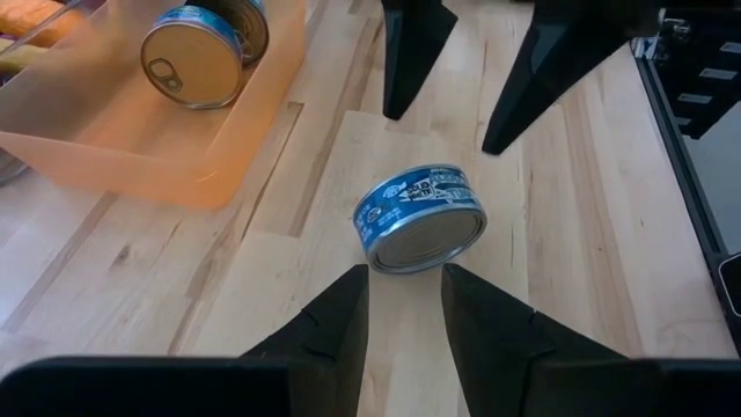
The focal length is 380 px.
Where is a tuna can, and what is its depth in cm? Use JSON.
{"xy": [420, 216], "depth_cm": 21.3}
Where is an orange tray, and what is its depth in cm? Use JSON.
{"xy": [98, 132], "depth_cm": 35.5}
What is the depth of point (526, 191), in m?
0.33
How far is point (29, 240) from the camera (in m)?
0.29
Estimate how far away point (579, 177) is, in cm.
33.9
